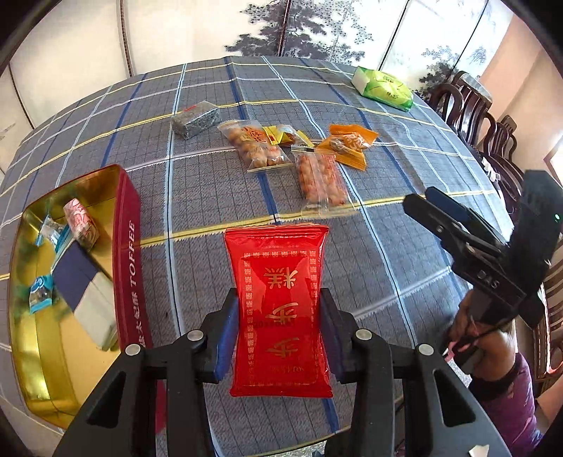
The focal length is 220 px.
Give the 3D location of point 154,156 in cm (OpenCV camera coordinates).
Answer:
(-15.8, -10.4, 22.5)

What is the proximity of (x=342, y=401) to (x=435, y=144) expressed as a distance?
0.50m

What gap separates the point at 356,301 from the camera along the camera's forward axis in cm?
18.5

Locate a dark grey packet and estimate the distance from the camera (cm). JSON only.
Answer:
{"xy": [196, 118], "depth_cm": 23.1}

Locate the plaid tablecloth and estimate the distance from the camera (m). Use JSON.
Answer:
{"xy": [387, 246], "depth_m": 0.216}

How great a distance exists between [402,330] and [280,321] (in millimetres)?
150

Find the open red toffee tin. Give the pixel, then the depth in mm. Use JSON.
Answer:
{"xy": [128, 246], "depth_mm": 148}

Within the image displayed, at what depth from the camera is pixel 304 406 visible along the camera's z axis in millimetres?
139

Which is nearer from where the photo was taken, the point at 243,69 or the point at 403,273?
the point at 403,273

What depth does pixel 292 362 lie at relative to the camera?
98 millimetres

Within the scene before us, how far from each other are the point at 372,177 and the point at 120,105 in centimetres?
47.2

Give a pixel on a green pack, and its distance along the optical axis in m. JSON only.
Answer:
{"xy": [384, 88], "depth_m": 0.348}

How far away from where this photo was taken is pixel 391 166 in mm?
279

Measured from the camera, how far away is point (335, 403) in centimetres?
14.2

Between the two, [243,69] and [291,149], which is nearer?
[291,149]

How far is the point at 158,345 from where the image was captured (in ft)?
0.47

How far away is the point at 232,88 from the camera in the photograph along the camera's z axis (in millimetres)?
316

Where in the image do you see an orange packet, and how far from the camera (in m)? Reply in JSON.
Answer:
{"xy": [348, 144], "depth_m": 0.247}

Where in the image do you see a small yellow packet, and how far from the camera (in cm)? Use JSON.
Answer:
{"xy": [285, 135], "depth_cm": 23.4}

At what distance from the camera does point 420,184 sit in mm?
272

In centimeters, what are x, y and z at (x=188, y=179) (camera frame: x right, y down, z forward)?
(-10.1, -6.6, 21.6)

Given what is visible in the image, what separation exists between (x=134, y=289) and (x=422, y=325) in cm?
27.6

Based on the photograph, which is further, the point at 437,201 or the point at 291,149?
the point at 291,149
